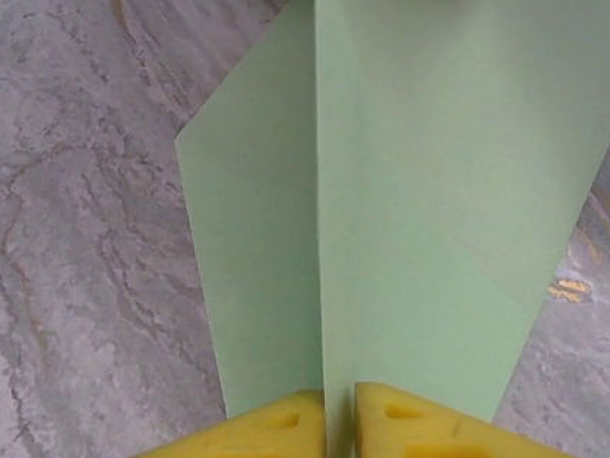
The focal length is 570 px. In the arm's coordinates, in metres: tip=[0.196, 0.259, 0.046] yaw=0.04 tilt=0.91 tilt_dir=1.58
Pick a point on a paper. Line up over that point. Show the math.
Paper: pixel (452, 139)
Where the gripper would land: (337, 430)
Error right in the image ≈ 0.028 m
Error up in the image ≈ 0.064 m
Image right, in the arm's axes = (cos(yaw), sin(yaw)) = (cos(0.04), sin(0.04)) = (0.999, 0.040)
Image up, in the arm's axes = (-sin(yaw), cos(yaw)) = (-0.040, 0.999)
Move = error right × image right + error up × image up = 0.028 × (0.999, 0.040) + 0.064 × (-0.040, 0.999) = (0.025, 0.065) m
Goal = tip + move = (0.196, 0.259) + (0.025, 0.065) = (0.221, 0.324) m
Distance to move = √(0.025² + 0.065²) = 0.070 m
Lined up before moving (within 0.02 m)? 0.070 ≥ 0.02, so no
